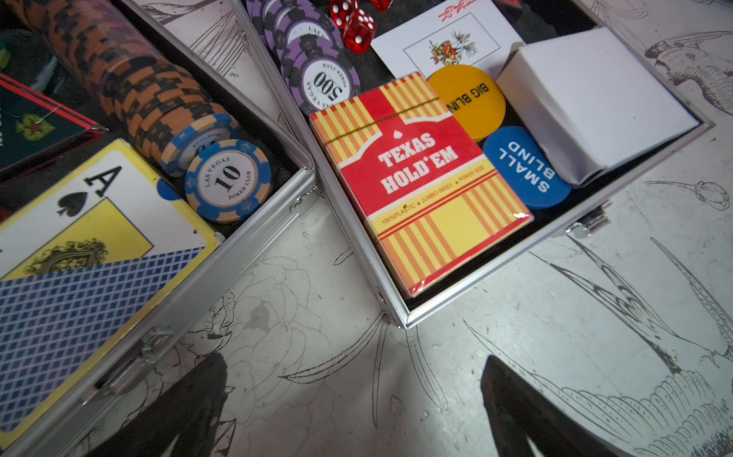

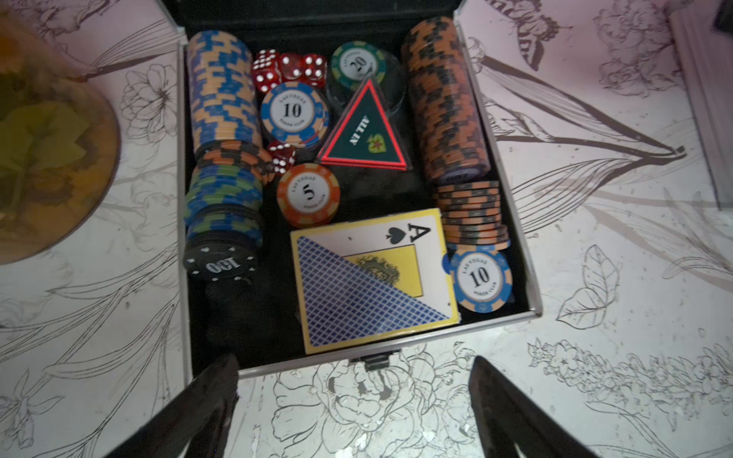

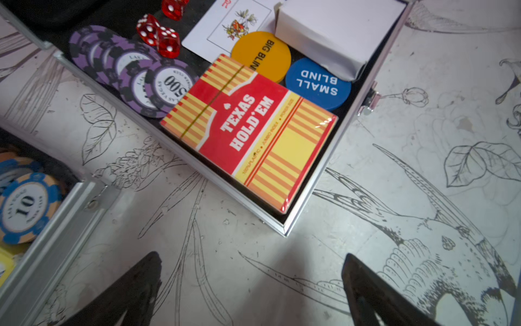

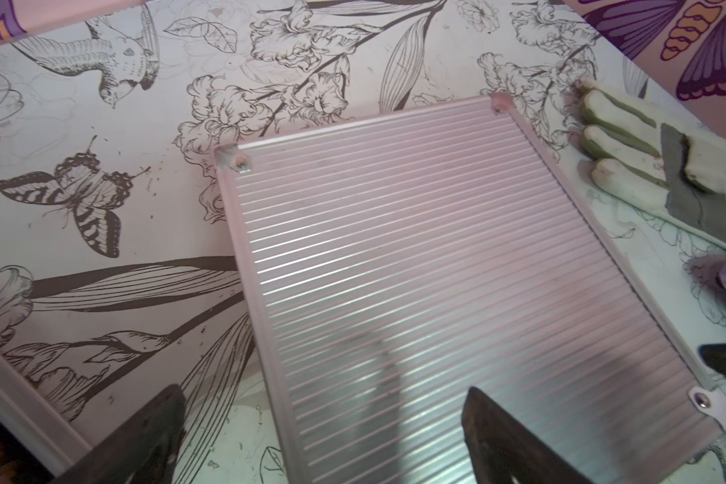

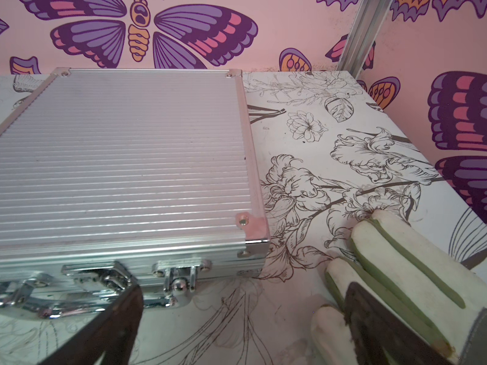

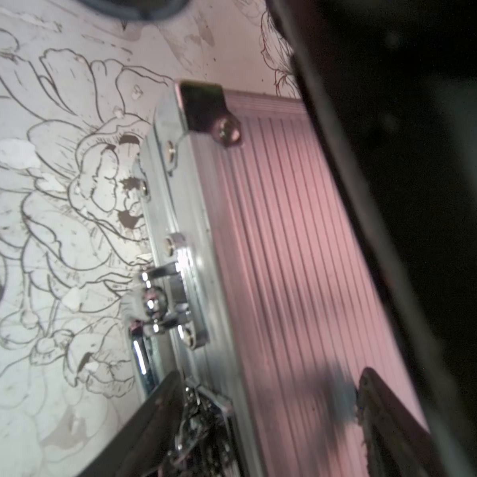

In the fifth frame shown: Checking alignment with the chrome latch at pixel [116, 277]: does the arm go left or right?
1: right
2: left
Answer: 2
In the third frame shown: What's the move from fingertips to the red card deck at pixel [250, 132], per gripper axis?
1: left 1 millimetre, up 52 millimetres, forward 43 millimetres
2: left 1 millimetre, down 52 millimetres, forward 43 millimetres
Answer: 1
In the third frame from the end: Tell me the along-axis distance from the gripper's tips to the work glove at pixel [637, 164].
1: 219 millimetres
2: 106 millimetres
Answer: 1
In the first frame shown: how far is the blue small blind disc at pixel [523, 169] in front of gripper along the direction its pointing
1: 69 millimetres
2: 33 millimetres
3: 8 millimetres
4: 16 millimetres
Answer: 1
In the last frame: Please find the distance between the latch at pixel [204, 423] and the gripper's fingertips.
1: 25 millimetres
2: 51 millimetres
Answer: 1
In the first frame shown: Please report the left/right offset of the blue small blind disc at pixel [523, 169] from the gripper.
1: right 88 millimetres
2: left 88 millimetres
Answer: 1
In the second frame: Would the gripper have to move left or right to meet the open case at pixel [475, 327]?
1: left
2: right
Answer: 2
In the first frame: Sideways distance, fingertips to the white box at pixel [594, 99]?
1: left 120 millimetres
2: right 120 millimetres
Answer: 2
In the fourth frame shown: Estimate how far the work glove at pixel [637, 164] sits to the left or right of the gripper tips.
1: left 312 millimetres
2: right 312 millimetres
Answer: 2
